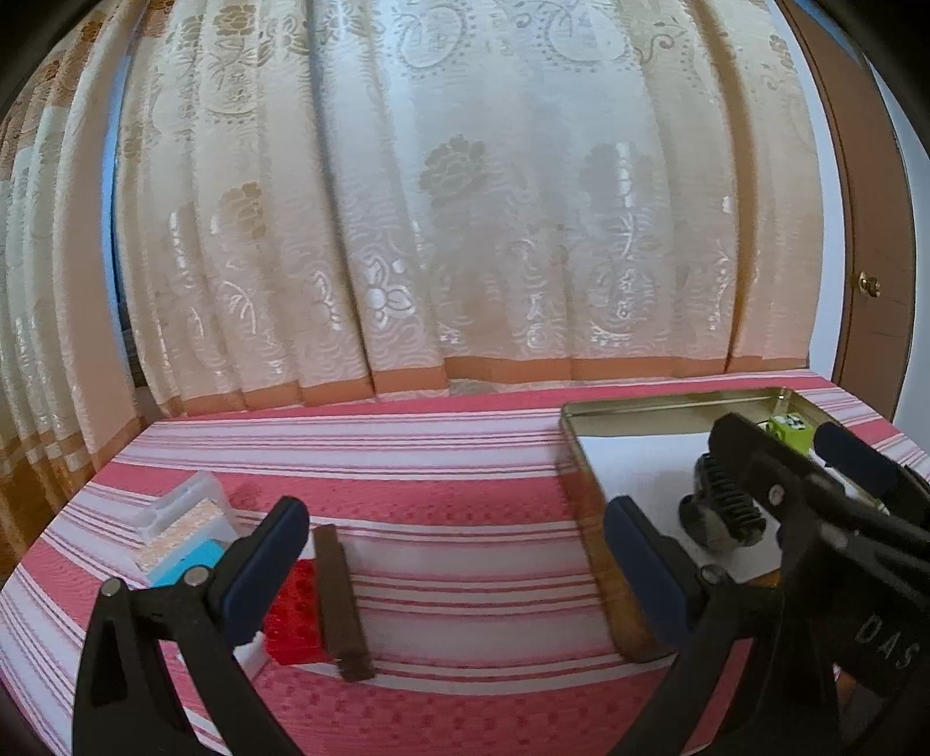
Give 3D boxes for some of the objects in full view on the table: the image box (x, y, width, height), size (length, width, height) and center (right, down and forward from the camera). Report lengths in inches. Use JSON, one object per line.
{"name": "brown rectangular bar", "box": [312, 525, 63, 157], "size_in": [3.7, 0.8, 1.0], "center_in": [-2.6, 4.7, 6.1]}

